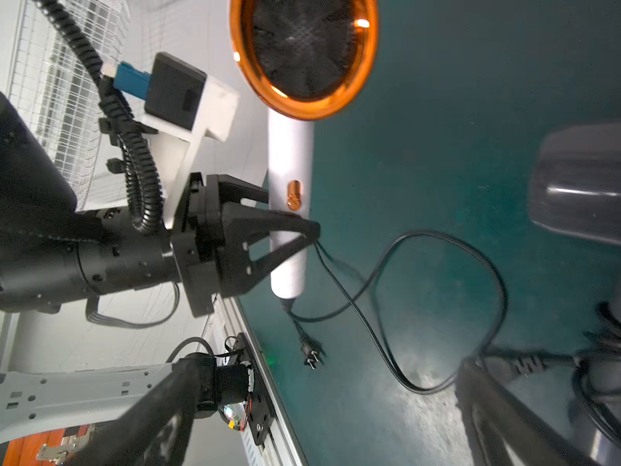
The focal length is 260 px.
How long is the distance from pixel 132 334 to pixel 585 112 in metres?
0.953

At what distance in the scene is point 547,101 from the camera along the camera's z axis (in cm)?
22.5

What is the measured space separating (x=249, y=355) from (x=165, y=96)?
0.492 m

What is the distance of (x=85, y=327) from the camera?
67.6 cm

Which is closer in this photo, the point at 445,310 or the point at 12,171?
the point at 12,171

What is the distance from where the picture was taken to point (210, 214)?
7.23 inches

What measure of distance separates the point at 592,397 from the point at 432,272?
0.477 ft

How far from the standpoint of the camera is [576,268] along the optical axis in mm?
190

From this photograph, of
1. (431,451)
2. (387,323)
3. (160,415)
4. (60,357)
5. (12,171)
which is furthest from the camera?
(60,357)

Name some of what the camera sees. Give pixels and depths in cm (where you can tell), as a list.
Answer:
- white hair dryer [291,161]: 19.6 cm
- cord [503,300]

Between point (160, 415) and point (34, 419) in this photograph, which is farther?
point (34, 419)

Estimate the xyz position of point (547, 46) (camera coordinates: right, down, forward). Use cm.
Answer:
(22.6, -16.5, 23.2)

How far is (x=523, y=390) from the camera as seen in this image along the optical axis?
20.2 cm

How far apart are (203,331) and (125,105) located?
746 mm

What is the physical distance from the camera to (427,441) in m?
0.253

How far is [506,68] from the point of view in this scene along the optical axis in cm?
25.9

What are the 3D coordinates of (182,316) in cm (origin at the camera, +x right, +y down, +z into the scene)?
(-37.0, 22.5, 78.9)

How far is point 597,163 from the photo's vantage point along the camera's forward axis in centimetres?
14.5
